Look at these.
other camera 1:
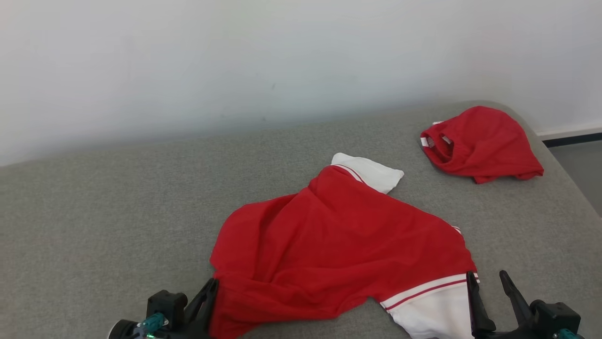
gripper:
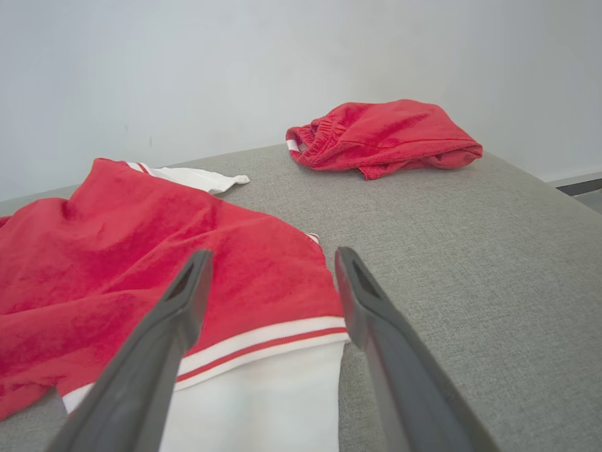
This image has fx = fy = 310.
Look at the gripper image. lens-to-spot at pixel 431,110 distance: 38 cm
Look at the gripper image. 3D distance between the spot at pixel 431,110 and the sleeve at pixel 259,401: 37 cm
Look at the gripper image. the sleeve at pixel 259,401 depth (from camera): 15 cm
